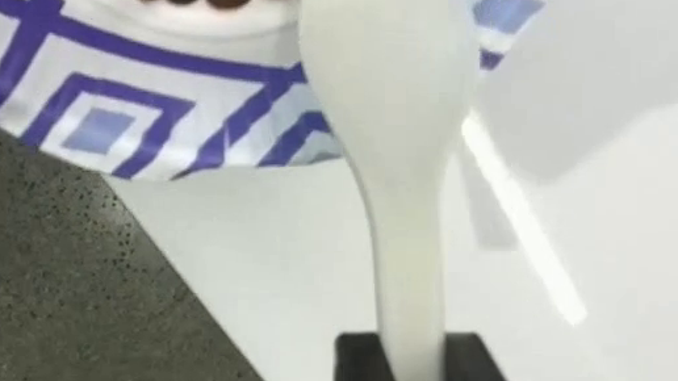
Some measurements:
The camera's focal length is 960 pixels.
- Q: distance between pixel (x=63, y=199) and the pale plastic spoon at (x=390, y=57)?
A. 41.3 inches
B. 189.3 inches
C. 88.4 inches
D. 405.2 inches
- A.
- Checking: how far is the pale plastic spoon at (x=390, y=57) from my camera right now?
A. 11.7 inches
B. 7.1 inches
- B.
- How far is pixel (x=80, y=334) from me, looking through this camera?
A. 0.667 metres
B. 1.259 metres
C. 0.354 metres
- B.
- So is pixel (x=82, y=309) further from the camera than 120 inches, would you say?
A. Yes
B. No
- B.
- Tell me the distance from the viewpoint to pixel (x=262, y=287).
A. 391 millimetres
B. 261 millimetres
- B.
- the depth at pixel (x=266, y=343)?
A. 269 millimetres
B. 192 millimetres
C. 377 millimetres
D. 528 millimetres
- A.
